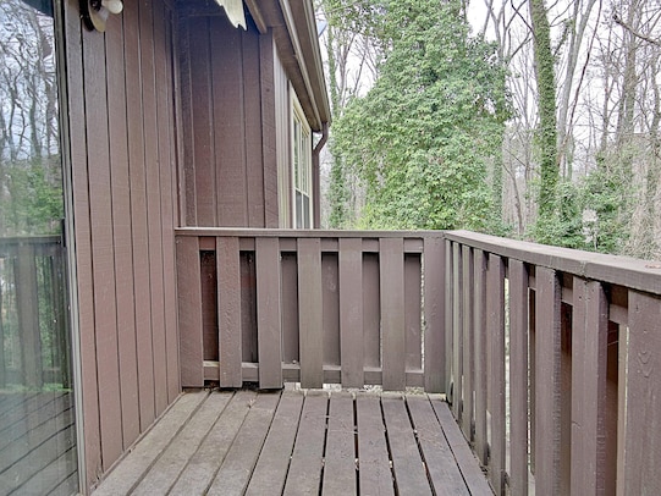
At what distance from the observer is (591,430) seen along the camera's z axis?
3.07 feet

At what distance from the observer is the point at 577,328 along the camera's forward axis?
1009mm

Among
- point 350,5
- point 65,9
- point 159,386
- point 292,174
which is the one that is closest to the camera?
point 65,9

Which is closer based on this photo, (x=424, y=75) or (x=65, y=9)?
(x=65, y=9)

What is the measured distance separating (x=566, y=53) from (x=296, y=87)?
11.2 meters

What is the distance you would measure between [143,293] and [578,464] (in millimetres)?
1806

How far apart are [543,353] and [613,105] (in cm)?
1210

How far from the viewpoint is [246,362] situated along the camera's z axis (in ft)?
8.62

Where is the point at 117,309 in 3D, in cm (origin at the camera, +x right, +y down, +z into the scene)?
(-89, 26, 182)

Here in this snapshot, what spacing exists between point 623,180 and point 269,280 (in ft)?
32.9

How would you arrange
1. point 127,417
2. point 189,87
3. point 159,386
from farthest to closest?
point 189,87
point 159,386
point 127,417

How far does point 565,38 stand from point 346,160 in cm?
677

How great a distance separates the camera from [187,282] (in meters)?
2.51

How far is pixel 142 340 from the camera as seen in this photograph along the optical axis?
6.72 ft

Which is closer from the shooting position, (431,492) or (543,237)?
(431,492)

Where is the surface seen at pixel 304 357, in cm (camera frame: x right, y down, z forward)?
(-15, 63, 255)

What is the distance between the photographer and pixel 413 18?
12.6 metres

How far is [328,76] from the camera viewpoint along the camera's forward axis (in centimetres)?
1546

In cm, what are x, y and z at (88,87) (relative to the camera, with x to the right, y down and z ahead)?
(-90, -60, 162)

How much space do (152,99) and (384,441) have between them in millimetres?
1978

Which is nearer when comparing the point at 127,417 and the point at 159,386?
the point at 127,417

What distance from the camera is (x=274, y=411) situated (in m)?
2.32

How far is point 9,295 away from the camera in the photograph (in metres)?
1.25
